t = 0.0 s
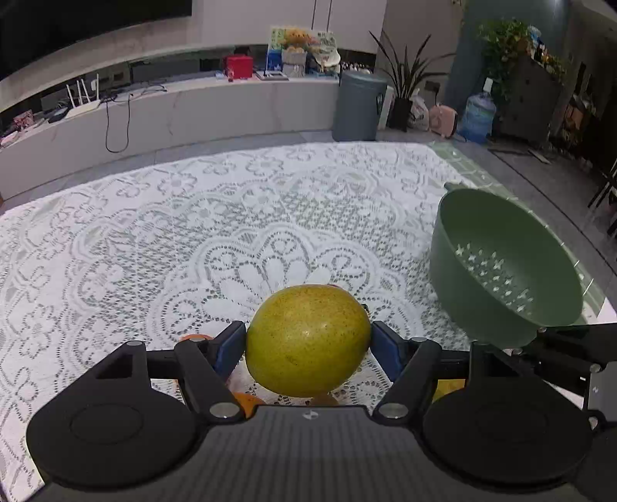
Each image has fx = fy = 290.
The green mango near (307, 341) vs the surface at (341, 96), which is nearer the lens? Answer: The green mango near (307, 341).
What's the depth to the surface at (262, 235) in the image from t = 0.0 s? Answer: 0.321 m.
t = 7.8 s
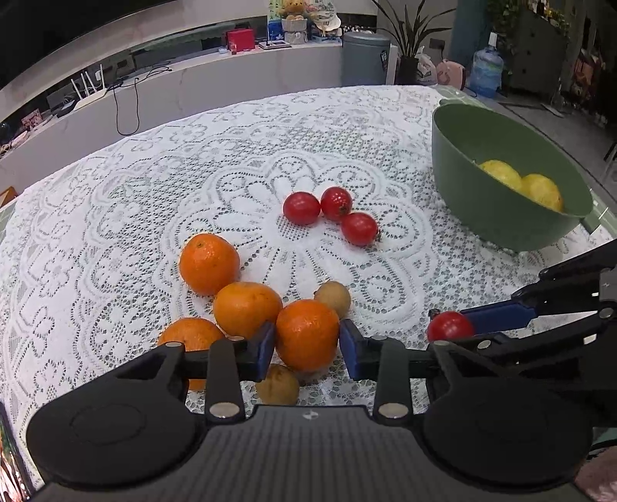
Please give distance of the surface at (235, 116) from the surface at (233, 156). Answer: 0.129 m.
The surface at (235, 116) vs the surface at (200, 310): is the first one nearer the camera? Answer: No.
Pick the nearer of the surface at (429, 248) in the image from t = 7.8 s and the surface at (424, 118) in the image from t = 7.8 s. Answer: The surface at (429, 248) in the image from t = 7.8 s.
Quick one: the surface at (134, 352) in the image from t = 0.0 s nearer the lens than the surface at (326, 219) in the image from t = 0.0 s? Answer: Yes.
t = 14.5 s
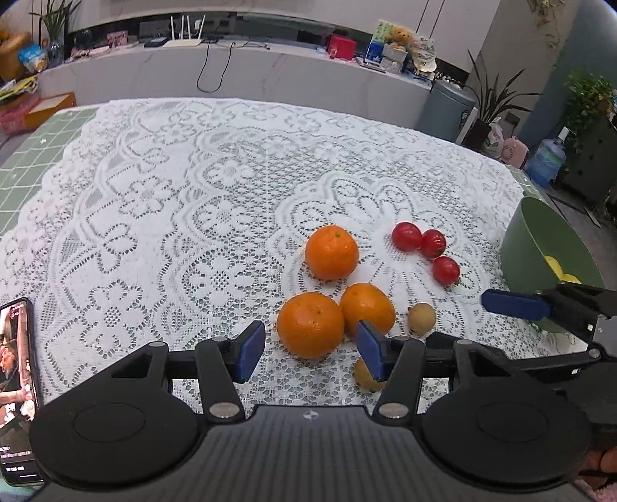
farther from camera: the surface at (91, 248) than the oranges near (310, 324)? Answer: Yes.
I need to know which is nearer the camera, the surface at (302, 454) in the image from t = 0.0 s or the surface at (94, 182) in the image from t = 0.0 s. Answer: The surface at (302, 454) in the image from t = 0.0 s.
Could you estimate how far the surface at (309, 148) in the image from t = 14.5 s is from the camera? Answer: 0.388 m.
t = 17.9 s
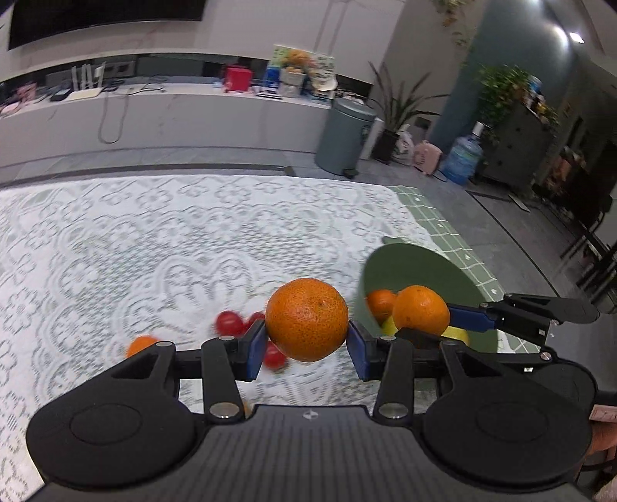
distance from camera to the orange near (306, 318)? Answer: 0.134 m.
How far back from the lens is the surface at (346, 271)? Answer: 0.420 m.
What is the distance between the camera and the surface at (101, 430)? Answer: 0.043 m.
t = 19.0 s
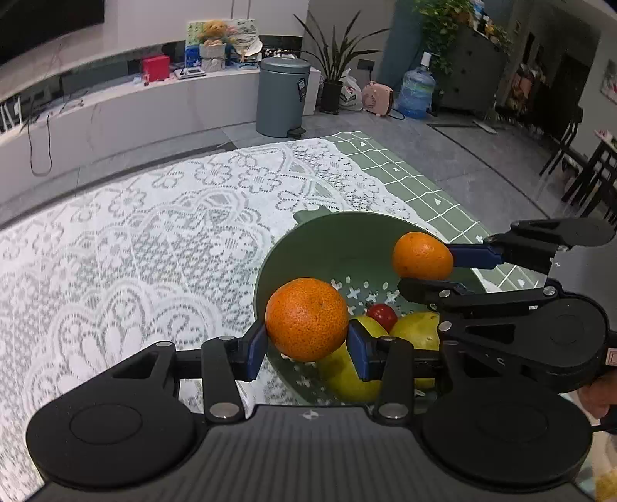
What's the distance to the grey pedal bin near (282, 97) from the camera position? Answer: 1.240 m.
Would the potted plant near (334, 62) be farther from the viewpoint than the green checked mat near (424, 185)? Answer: Yes.
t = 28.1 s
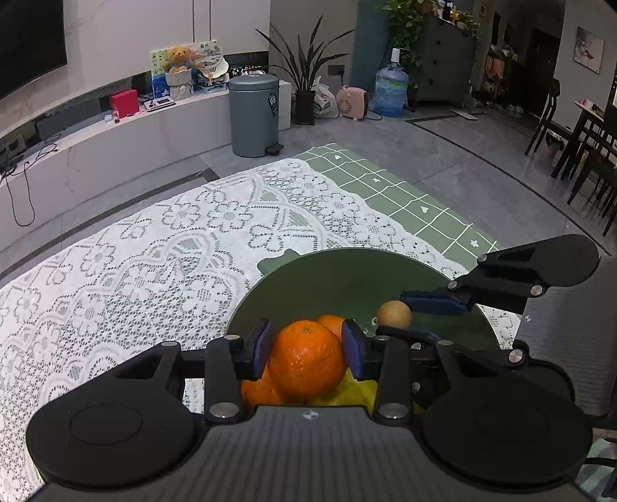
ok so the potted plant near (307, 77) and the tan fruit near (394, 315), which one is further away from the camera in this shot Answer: The potted plant.
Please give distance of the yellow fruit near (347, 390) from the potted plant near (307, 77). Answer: 1.858 m.
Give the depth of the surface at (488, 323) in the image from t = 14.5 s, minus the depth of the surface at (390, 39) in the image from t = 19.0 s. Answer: -1.456 m.
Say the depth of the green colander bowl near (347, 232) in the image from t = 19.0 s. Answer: 0.268 m.
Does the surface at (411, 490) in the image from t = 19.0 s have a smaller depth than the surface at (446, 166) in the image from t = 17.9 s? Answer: Yes.
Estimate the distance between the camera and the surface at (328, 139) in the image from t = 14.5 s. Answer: 0.414 m.
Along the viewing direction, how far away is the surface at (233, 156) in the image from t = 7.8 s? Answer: 0.336 m.
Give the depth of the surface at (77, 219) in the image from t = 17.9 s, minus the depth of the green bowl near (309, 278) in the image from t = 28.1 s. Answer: 0.100 m.
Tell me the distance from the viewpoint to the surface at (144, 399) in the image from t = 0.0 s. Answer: 0.058 m.
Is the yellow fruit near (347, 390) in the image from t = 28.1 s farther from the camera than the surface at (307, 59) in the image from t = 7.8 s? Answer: No.
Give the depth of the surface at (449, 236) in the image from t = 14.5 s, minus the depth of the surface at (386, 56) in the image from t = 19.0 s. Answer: -1.503 m.
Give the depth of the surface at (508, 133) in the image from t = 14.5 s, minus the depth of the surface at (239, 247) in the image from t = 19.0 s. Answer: 1.512 m.
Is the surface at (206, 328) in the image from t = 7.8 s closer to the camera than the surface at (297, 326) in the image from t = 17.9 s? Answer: No.
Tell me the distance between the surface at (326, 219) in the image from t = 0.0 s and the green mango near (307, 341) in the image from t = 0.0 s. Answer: 0.248 m.
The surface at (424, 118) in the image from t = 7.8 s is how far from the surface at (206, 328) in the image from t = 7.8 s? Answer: 0.455 m.
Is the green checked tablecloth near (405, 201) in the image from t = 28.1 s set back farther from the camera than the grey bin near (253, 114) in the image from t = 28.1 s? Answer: No.
